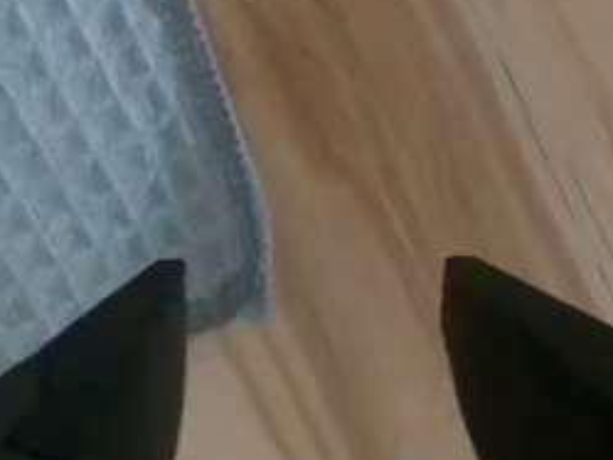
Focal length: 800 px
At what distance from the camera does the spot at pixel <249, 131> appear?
127 millimetres

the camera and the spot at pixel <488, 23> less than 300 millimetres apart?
Yes

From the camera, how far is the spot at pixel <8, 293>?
131 millimetres

